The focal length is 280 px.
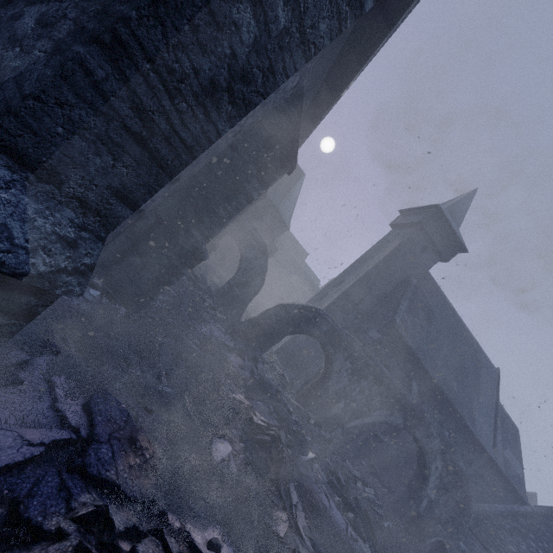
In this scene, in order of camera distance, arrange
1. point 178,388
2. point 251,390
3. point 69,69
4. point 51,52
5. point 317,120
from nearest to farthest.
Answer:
point 69,69
point 51,52
point 178,388
point 317,120
point 251,390

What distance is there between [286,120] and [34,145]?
19.0 feet

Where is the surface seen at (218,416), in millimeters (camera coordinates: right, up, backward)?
(-1209, -2910, -5730)

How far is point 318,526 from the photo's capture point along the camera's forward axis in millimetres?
6152

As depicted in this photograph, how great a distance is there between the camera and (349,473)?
11.2 m

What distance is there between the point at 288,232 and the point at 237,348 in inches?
1902

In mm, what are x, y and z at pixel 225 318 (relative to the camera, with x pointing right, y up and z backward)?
(-2259, -1841, -12148)

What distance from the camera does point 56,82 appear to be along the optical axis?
104 centimetres

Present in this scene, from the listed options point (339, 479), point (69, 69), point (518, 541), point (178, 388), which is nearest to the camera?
point (69, 69)

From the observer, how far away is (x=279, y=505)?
526 cm

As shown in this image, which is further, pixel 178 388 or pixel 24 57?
pixel 178 388

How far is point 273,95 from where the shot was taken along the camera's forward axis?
524cm

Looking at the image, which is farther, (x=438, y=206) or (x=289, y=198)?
(x=289, y=198)

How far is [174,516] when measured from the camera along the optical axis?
323 cm

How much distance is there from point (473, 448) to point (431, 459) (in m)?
9.18

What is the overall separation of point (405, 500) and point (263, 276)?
13.3 metres

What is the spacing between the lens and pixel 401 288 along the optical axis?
63.9 ft

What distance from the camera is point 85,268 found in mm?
1396

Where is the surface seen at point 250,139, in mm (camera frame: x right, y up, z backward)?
(-570, 2964, -5984)

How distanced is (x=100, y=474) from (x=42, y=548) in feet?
2.35

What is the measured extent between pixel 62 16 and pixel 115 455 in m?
3.59

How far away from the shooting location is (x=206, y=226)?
6109mm

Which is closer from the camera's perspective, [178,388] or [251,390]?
[178,388]
